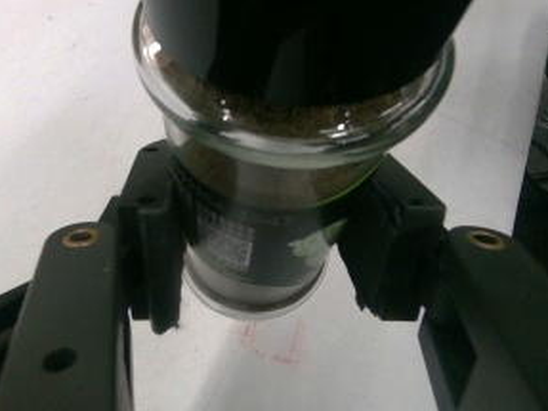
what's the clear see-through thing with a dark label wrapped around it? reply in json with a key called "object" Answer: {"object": "glass jar"}
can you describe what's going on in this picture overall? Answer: a dark two-fingered gripper is closed around a glass jar with a black top and a dark label, with brown ground stuff inside. it's over a plain white surface that has some faint red marks on it. there's a dark area off to the right edge.
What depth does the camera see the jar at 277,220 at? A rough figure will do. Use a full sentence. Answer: The distance between the lens and the jar at 277,220 is 0.08 m.
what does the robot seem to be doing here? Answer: it looks like it's gripping a jar to pick it up or put it down.
